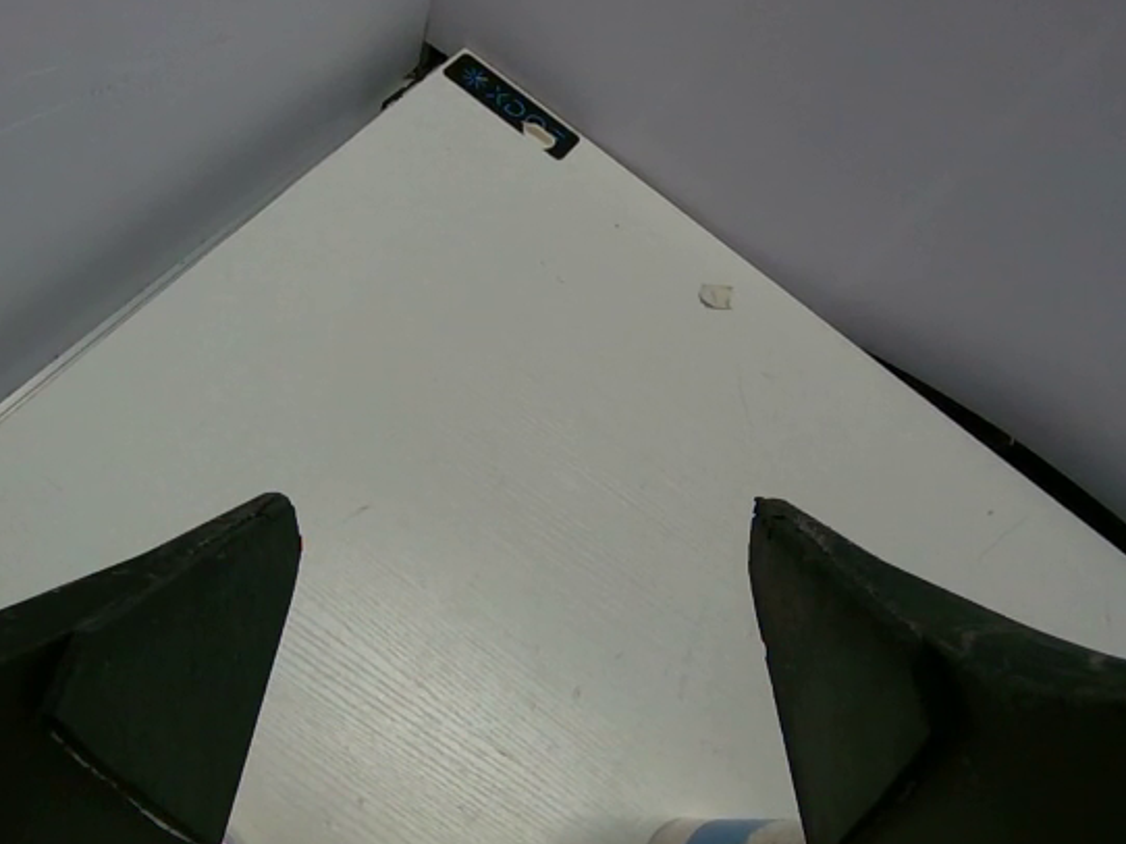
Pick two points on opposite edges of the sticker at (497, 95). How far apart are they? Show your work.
Actual span ≈ 11.0 cm
Edges: (453, 62), (569, 149)
Span in the image = √((569 - 453)² + (149 - 62)²) = 145 px
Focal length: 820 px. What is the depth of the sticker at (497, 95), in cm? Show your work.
Depth = focal length × actual span / span in the image = 820 × 11.0 / 145 = 62.2 cm
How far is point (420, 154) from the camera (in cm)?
56.3
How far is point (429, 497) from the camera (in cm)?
46.2
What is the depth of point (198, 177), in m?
0.486
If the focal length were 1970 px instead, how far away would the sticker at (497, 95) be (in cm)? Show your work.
Depth = focal length × actual span / span in the image = 1970 × 11.0 / 145 = 149.4 cm
